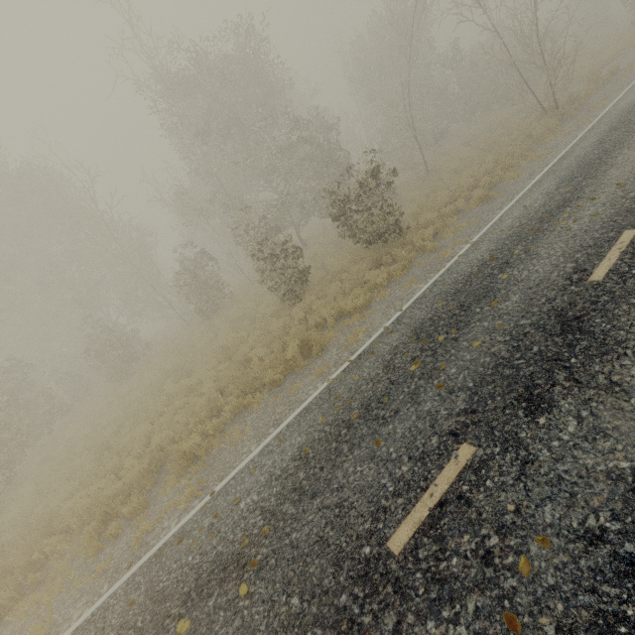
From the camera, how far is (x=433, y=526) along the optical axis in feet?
11.1

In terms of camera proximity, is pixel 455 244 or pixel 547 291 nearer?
pixel 547 291

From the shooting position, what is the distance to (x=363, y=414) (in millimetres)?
5473

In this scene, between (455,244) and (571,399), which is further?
(455,244)

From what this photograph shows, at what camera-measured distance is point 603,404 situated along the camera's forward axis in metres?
3.46

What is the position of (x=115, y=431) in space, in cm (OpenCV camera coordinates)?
(-844, 475, 1327)

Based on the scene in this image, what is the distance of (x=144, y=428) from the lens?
431 inches

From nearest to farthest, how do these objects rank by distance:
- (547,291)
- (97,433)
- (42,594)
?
(547,291) < (42,594) < (97,433)

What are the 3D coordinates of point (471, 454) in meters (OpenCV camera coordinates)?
(1.84, 1.64, 3.79)

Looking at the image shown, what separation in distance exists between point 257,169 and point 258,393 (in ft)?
58.4

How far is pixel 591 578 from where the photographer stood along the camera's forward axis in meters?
2.47

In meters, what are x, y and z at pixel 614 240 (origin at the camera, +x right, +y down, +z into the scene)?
(5.17, -1.34, 5.52)

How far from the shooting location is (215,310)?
21.8 m

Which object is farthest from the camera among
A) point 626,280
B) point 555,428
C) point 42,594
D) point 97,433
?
point 97,433

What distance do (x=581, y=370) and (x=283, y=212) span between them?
18.8 meters

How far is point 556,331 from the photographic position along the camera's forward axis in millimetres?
4598

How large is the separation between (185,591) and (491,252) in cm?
881

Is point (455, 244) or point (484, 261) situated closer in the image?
point (484, 261)

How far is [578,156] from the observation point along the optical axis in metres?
9.66

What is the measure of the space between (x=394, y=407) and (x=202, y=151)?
19135 mm

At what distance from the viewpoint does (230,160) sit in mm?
18453

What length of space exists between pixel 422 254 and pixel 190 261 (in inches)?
677

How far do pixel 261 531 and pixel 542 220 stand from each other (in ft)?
28.6
